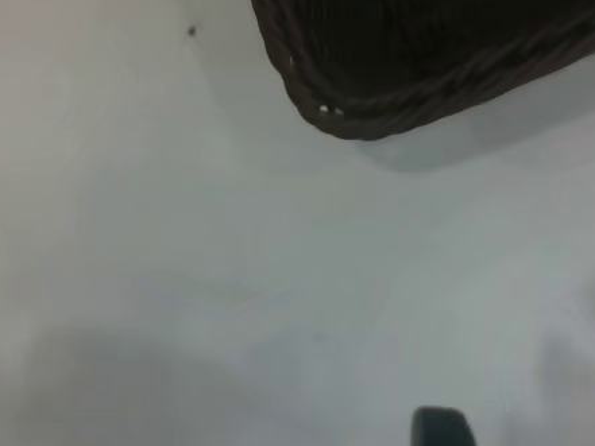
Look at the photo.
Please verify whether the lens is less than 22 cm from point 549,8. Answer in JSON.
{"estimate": false}

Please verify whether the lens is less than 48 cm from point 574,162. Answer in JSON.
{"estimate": true}

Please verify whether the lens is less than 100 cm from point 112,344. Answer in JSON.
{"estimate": true}

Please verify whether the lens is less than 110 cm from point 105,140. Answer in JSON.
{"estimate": true}

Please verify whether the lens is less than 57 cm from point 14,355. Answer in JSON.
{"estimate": true}

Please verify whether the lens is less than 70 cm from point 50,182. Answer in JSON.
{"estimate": true}

